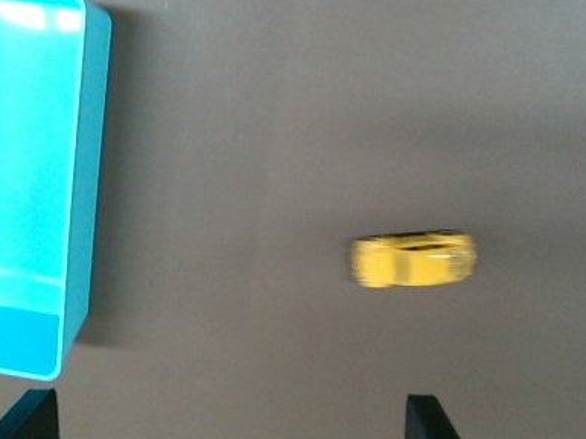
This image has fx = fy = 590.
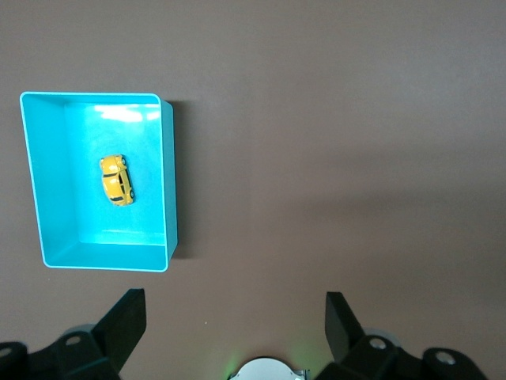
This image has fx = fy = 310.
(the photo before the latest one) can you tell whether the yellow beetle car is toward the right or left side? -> right
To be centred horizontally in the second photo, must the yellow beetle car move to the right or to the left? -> right
